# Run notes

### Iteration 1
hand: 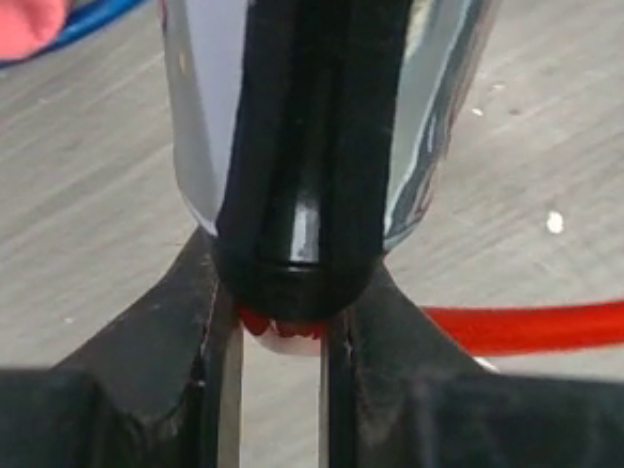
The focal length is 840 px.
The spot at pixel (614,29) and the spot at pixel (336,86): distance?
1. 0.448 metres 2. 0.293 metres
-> 2
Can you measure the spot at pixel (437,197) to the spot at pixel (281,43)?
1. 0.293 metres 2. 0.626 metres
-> 1
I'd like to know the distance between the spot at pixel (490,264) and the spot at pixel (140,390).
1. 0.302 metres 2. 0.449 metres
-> 1

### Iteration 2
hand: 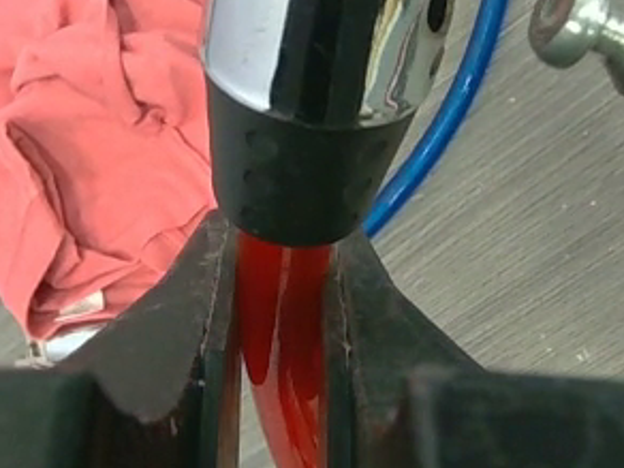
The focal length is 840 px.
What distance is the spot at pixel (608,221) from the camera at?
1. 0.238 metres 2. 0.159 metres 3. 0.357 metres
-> 3
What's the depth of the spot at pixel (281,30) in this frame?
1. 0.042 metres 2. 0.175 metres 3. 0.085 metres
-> 3
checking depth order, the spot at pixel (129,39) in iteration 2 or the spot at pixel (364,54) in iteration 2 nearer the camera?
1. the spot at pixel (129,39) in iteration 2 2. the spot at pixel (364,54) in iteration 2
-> 2
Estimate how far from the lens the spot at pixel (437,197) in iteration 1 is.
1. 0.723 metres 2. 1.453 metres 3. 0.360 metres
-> 3
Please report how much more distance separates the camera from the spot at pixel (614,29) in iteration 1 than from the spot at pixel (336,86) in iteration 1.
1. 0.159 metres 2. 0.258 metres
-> 2
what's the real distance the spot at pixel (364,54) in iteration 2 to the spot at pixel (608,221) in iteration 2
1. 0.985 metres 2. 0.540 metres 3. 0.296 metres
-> 3
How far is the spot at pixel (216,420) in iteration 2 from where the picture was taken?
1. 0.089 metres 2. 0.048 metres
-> 1
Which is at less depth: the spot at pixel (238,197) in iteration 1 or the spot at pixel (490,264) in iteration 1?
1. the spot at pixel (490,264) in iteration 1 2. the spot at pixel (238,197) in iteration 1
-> 2
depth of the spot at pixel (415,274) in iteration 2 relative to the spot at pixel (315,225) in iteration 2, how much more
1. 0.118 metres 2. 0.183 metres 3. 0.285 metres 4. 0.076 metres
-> 3
